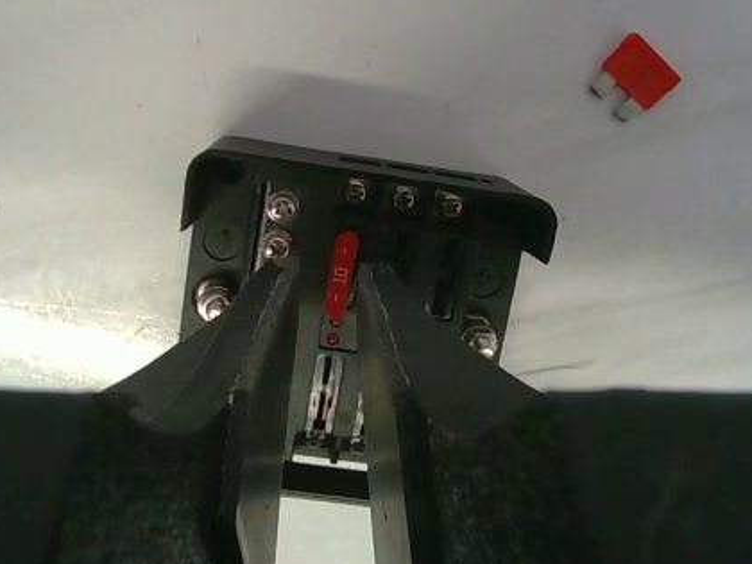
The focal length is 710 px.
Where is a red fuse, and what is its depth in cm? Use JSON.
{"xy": [634, 68], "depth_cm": 19.2}
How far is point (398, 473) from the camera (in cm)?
7.3
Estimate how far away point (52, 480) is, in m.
0.035
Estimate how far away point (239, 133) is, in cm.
19.3
